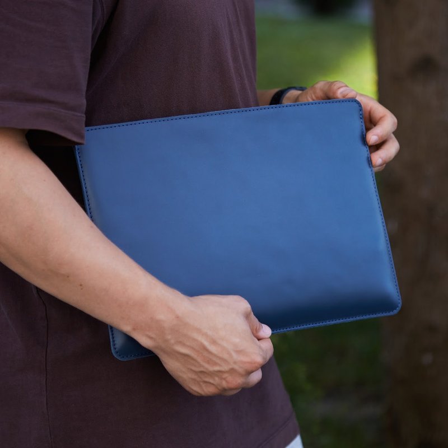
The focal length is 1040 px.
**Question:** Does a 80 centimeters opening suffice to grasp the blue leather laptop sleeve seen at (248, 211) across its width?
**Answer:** Yes

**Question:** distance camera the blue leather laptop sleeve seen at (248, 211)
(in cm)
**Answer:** About 111.8 centimeters

